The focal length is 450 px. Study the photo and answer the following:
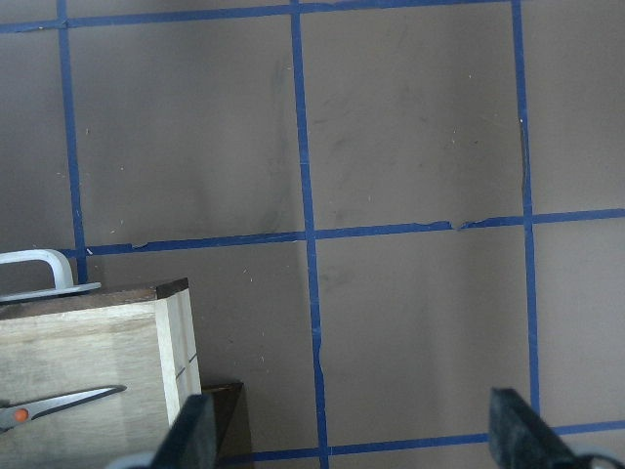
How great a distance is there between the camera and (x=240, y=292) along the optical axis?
1.594ft

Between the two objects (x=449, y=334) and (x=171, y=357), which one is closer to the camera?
(x=171, y=357)

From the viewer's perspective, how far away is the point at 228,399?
447mm

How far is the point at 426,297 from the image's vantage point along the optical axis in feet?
1.613

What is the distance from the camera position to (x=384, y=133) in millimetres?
481

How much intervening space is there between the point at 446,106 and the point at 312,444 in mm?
392

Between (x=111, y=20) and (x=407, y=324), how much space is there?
1.465 ft

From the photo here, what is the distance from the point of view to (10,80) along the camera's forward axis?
1.534 ft

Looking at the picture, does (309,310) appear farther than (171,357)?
Yes

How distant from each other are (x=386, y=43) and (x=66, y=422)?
18.11 inches

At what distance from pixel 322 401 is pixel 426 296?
0.160 meters

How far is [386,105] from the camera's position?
1.574ft

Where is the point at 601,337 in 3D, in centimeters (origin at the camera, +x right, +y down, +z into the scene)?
(31.8, 11.2, 49.9)

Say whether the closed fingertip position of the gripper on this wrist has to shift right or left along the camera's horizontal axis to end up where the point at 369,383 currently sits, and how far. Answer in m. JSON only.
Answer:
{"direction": "right", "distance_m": 0.049}

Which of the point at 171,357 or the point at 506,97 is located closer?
the point at 171,357

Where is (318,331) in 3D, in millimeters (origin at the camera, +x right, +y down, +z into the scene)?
(6, 103, 490)

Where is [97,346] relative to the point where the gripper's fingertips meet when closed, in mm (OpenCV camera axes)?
(-186, 31, 203)

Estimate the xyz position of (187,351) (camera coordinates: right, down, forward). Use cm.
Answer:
(-9.6, 8.7, 34.4)

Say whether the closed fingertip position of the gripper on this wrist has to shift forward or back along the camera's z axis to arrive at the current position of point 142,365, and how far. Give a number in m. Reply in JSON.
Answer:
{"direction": "forward", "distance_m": 0.204}

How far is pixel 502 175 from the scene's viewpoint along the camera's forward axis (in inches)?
19.16

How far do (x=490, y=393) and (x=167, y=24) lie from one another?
0.524 metres

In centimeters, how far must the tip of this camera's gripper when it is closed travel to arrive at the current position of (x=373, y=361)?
34.6

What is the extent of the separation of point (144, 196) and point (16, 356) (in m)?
0.190

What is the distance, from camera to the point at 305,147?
480 millimetres

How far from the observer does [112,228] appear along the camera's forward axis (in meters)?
0.479
